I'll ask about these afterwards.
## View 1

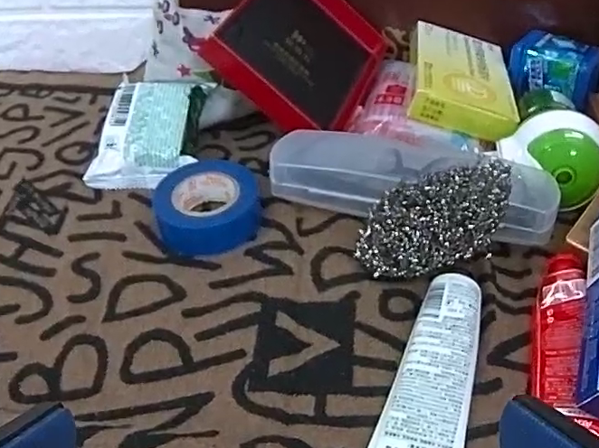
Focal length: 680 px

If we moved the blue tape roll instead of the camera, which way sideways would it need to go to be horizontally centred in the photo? Right.
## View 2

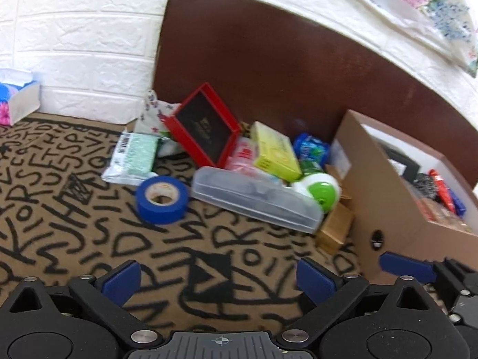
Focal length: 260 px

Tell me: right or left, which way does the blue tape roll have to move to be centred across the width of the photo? Right.
